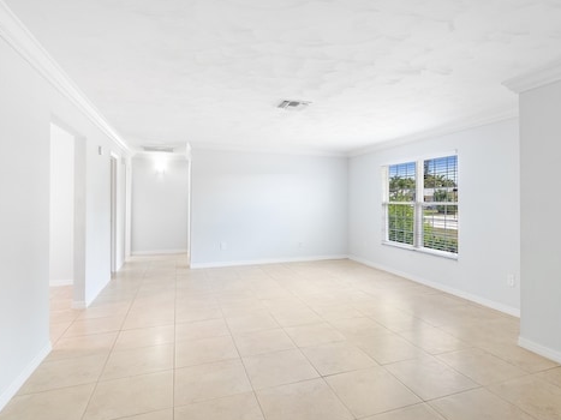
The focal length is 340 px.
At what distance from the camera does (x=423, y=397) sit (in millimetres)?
2221

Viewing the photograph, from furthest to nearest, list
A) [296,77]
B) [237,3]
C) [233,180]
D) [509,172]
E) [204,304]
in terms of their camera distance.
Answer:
[233,180]
[204,304]
[509,172]
[296,77]
[237,3]

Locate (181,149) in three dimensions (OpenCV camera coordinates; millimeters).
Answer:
(-2046, -1292, 7271)

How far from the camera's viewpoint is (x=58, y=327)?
12.2 ft

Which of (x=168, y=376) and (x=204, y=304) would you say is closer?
(x=168, y=376)

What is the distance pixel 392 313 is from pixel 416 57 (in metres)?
2.78

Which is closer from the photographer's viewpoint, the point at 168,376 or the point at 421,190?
the point at 168,376

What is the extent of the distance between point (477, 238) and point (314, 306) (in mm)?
2296

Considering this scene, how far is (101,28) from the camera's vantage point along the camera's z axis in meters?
2.19

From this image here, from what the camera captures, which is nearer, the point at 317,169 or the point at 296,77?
the point at 296,77

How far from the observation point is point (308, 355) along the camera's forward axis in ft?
9.50

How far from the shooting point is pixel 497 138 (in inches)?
151

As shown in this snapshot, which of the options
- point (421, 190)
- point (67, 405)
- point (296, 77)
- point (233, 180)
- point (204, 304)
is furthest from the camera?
point (233, 180)

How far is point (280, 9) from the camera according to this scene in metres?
1.89

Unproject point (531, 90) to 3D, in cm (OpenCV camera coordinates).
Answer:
(223, -106, 277)

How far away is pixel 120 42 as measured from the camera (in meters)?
2.38

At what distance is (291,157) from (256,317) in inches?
158

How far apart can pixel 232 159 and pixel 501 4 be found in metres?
5.50

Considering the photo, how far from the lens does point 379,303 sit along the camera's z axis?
4.28 meters

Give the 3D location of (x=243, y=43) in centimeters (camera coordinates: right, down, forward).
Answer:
(-25, -116, 233)

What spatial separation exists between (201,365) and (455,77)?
323 centimetres

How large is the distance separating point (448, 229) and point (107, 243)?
520 centimetres

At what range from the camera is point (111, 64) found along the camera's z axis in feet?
9.03
